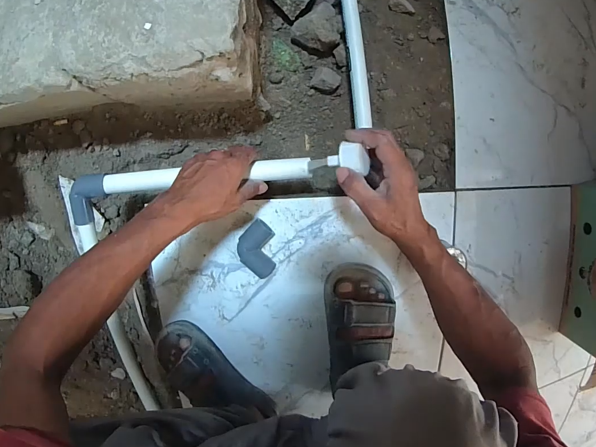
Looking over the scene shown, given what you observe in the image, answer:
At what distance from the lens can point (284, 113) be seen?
1.876ft

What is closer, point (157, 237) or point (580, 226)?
point (157, 237)

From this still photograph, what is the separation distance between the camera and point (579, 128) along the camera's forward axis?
1.734 feet

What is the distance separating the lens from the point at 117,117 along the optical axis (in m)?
0.524

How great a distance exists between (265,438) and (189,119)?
476 mm

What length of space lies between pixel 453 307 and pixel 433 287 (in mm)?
34

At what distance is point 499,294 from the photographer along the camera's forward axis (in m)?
0.588

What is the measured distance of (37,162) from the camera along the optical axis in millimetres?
522

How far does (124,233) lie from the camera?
0.318 metres

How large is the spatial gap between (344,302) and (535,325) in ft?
1.562

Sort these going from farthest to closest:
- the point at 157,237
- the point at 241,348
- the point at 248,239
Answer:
the point at 241,348, the point at 248,239, the point at 157,237

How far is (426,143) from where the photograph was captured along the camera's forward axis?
55.0cm

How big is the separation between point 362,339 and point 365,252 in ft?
0.455

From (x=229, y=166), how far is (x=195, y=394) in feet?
1.341

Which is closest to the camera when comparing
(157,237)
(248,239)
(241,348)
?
(157,237)

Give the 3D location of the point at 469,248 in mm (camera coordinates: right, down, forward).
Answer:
(298, 49, 563)

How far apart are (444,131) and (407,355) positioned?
0.406 m

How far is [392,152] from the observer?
348 millimetres

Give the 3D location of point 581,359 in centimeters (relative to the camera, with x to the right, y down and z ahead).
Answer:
(75.6, 39.0, 66.4)

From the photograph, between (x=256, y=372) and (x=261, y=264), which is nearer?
(x=261, y=264)

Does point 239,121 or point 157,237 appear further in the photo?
point 239,121

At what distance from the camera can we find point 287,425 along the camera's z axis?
0.429 m

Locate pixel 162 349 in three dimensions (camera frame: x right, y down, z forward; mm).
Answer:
(-233, 219, 544)
